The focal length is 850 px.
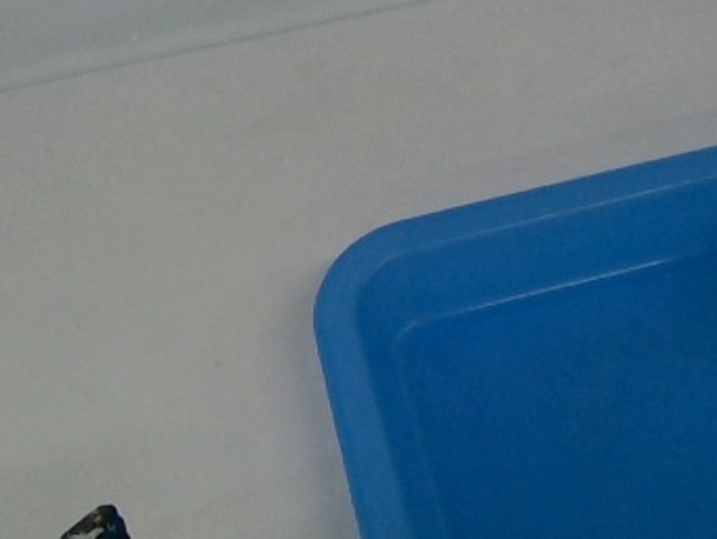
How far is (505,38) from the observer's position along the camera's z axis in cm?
38.5

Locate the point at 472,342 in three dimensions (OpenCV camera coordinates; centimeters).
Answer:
(3.9, 2.5, 29.1)

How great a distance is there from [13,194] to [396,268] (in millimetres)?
174

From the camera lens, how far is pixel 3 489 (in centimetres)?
28.3

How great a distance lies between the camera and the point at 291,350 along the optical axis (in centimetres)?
30.0

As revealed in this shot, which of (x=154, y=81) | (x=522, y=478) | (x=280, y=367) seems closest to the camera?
(x=522, y=478)

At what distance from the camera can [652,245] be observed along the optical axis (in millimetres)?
297

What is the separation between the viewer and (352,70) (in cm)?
38.3

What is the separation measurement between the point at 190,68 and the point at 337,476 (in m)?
0.211

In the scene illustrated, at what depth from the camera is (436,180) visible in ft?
1.114

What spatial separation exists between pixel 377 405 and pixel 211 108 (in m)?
0.181

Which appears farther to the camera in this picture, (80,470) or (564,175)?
(564,175)

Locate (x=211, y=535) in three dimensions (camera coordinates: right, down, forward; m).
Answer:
(-0.046, 0.083, 0.264)

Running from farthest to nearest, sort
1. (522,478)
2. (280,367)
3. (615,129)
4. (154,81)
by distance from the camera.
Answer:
(154,81) → (615,129) → (280,367) → (522,478)

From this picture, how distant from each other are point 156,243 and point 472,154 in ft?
0.421

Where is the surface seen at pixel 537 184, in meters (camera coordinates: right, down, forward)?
(0.070, -0.032, 0.333)

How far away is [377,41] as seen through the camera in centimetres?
39.3

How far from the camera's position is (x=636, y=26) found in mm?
382

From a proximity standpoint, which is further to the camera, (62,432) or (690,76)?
(690,76)

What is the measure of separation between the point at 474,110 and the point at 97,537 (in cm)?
29.6

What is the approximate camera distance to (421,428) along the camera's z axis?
0.275 m

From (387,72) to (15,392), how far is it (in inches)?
7.86

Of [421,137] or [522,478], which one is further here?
[421,137]
